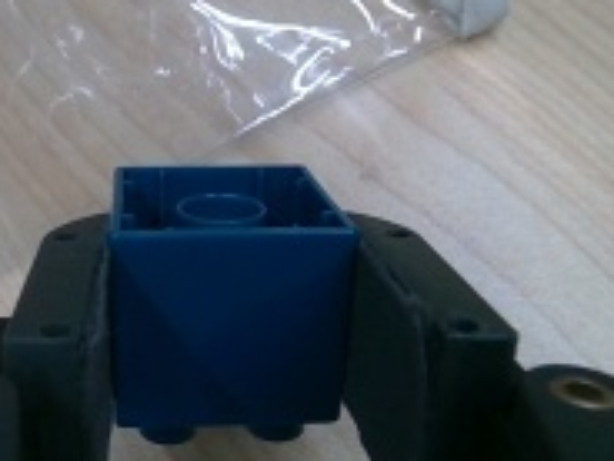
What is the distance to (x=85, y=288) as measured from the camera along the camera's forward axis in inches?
2.97

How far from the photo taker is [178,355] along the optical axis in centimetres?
8.7

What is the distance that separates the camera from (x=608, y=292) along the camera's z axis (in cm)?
14.6

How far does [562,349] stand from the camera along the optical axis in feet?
0.462

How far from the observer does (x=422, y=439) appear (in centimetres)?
7.5

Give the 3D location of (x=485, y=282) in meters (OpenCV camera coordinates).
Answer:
(0.032, 0.010, 0.143)

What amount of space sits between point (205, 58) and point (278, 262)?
7.8 centimetres

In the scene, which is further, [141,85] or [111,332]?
[141,85]

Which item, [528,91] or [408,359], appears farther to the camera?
[528,91]

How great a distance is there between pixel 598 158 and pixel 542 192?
1.4 centimetres

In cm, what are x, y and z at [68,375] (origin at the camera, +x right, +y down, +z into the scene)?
(-2.2, 1.4, 6.6)

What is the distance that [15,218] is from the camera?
134mm

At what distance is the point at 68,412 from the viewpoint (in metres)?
0.066

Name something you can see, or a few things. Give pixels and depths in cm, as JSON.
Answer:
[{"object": "blue building brick", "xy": [225, 298], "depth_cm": 8.6}]

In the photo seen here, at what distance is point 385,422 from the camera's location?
0.082 metres

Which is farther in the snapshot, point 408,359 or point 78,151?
point 78,151

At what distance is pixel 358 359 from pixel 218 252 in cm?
2.1

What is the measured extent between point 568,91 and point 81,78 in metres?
0.100
